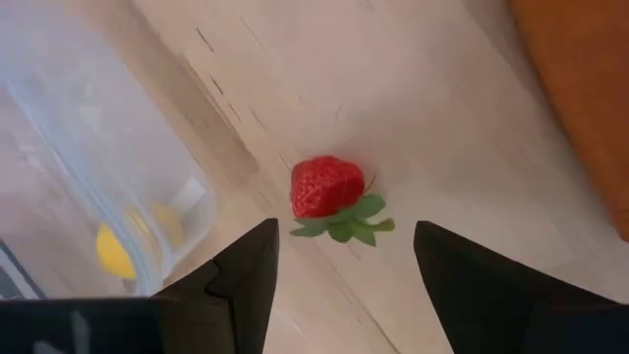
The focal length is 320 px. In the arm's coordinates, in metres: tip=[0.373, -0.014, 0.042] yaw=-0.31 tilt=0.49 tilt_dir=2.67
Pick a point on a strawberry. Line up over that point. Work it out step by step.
Strawberry: at (327, 189)
Spot straight below the gripper: (366, 210)
Error right in the picture: about -0.013 m
Error up in the picture: about 0.010 m
Picture right, in the arm's axes = (cos(yaw), sin(yaw)) = (cos(-0.31), sin(-0.31)) = (0.952, -0.305)
Picture up, in the arm's axes = (-sin(yaw), cos(yaw)) = (0.305, 0.952)
Move = error right * picture right + error up * picture up = -0.013 * (0.952, -0.305) + 0.010 * (0.305, 0.952) = (-0.009, 0.013) m
New position = tip + move = (0.373, -0.014) + (-0.009, 0.013) = (0.364, -0.001) m
Distance to move = sqrt((-0.009)^2 + 0.013^2) = 0.016 m
Already lined up (within 0.02 m)? 0.016 < 0.02, so yes
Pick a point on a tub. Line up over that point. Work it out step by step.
Tub: at (88, 147)
Spot straight below the gripper: (366, 210)
Error right in the picture: about -0.209 m
Error up in the picture: about 0.007 m
Picture right, in the arm's axes = (cos(yaw), sin(yaw)) = (cos(-0.31), sin(-0.31)) = (0.952, -0.305)
Picture up, in the arm's axes = (-sin(yaw), cos(yaw)) = (0.305, 0.952)
Move = error right * picture right + error up * picture up = -0.209 * (0.952, -0.305) + 0.007 * (0.305, 0.952) = (-0.197, 0.070) m
New position = tip + move = (0.373, -0.014) + (-0.197, 0.070) = (0.176, 0.056) m
Distance to move = sqrt((-0.197)^2 + 0.070^2) = 0.209 m
Already lined up (within 0.02 m)? 0.209 >= 0.02, so no
